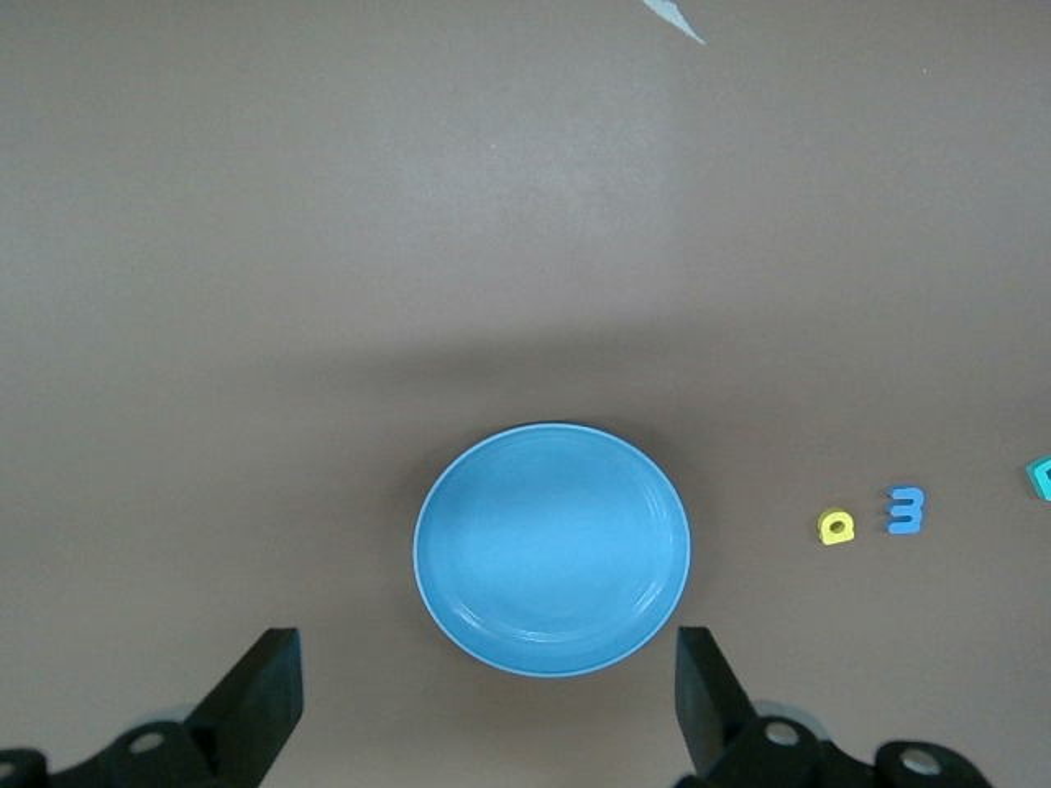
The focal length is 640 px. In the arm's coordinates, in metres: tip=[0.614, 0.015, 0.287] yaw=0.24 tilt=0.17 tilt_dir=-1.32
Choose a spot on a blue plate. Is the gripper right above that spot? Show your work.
Blue plate: at (552, 545)
Where the gripper would land: (514, 383)
Error right in the image ~ 0.026 m
Error up in the image ~ -0.123 m
Image right, in the arm's axes = (cos(yaw), sin(yaw)) = (cos(0.24), sin(0.24)) = (0.971, 0.238)
Image up, in the arm's axes = (-sin(yaw), cos(yaw)) = (-0.238, 0.971)
Move = error right * image right + error up * image up = 0.026 * (0.971, 0.238) + (-0.123) * (-0.238, 0.971) = (0.055, -0.113) m
Goal = tip + move = (0.614, 0.015) + (0.055, -0.113) = (0.669, -0.098) m
Length of the move = sqrt(0.055**2 + (-0.113)**2) = 0.126 m
Lined up (within 0.02 m)? 0.126 >= 0.02, so no
